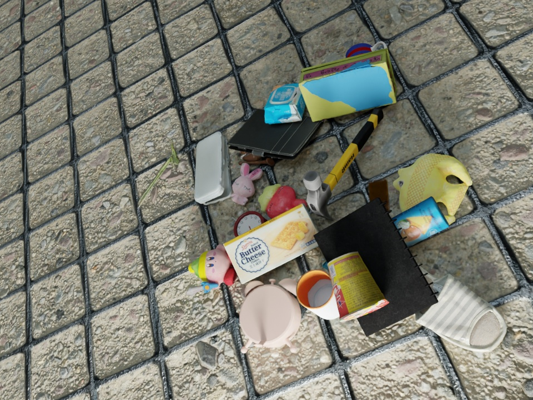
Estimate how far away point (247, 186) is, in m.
1.281
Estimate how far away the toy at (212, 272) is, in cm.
122.8
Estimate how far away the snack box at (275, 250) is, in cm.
116.2
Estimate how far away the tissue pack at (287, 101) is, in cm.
132.9
